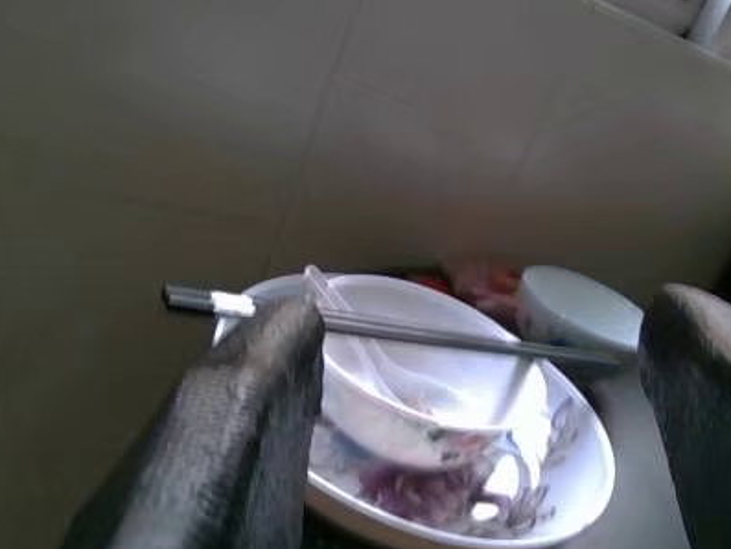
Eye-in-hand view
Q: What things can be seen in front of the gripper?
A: bowls, a spoon, dark chopsticks
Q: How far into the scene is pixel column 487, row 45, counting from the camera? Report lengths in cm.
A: 52.2 centimeters.
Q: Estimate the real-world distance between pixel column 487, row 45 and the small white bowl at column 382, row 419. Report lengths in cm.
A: 31.4 centimeters.
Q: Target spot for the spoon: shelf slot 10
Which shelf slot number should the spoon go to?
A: 10
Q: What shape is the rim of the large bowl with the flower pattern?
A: round
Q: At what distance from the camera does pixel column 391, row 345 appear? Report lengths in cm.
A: 37.9 centimeters.
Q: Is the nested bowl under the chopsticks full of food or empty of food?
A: empty of food
